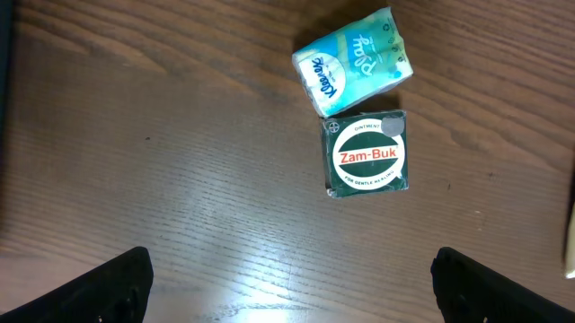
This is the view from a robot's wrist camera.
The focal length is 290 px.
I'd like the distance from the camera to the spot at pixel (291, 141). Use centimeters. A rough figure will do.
I'd estimate 24 cm.
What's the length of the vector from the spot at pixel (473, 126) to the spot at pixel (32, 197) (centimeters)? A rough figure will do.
approx 38 cm
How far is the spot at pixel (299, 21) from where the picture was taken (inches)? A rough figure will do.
9 in from the camera.
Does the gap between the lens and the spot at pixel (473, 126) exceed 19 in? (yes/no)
no
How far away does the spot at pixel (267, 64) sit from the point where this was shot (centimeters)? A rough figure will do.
Around 23 cm.
